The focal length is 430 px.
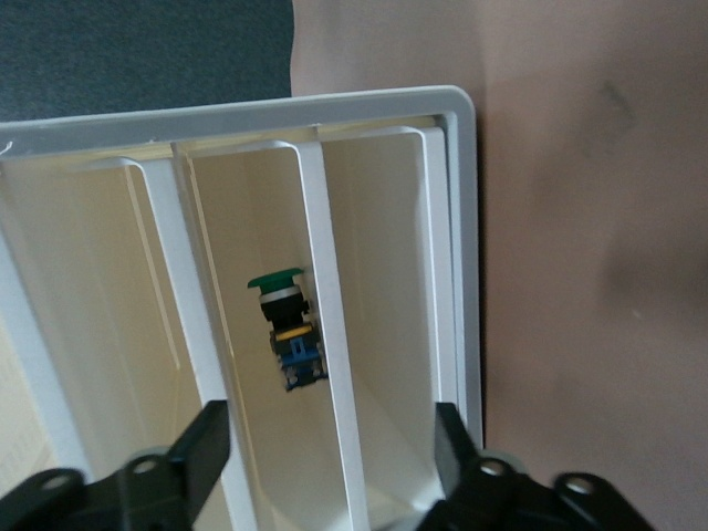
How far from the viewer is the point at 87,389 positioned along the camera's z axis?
21.4cm

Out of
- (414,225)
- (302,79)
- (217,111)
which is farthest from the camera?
(302,79)

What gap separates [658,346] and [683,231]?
0.140 ft

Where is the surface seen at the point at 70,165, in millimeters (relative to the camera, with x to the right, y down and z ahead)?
(-121, -44, 179)

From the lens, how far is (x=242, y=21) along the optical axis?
0.84 m

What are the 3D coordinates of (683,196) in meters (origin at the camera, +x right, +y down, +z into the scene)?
(0.103, -0.023, 0.135)

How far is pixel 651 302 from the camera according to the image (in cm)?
15.2

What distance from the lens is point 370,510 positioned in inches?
11.58

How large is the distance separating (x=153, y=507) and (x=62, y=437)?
0.457ft

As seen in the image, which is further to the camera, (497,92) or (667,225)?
(497,92)

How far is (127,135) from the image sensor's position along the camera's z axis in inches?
6.58

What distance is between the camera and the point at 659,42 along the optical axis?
0.13m

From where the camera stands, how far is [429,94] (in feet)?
0.68

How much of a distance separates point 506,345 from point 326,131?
0.15m

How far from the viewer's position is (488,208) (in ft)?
0.76

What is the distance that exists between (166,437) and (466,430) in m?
0.30

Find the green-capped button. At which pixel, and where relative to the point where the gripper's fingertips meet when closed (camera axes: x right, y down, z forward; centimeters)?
(289, 322), offset (-3.5, -2.8, 12.0)

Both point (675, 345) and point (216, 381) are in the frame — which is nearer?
point (675, 345)
